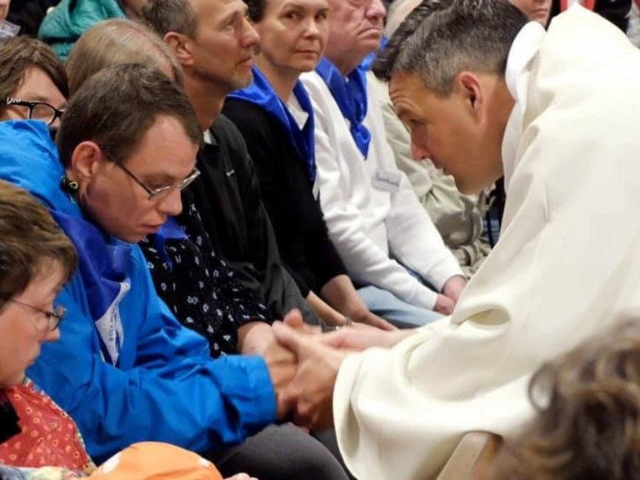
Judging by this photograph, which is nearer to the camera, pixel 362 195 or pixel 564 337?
pixel 564 337

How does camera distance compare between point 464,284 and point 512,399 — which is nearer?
point 512,399

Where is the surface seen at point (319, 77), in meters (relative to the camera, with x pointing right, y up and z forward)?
(0.00, 0.54, 4.42)

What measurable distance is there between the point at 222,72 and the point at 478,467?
5.89ft

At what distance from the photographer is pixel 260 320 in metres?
3.29

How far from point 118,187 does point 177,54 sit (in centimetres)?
120

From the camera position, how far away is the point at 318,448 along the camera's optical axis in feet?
9.52

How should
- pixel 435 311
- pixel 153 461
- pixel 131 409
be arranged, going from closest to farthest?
pixel 153 461, pixel 131 409, pixel 435 311

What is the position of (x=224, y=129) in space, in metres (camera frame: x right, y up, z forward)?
(-0.26, 0.30, 3.61)

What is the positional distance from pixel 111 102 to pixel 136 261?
1.07ft

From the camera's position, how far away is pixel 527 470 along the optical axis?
1222 millimetres

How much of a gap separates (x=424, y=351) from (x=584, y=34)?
0.68 metres

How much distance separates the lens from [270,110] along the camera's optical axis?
3.88m

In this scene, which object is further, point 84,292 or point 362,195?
point 362,195

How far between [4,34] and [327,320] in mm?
1203

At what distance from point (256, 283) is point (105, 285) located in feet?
3.44

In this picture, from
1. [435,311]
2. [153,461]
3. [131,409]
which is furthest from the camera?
[435,311]

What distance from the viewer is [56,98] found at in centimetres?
301

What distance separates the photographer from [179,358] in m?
2.79

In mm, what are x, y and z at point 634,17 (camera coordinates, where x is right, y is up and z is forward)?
(1518, 1072, 6395)

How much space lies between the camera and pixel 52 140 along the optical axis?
266 cm

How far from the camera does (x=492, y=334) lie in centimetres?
228

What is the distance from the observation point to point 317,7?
170 inches
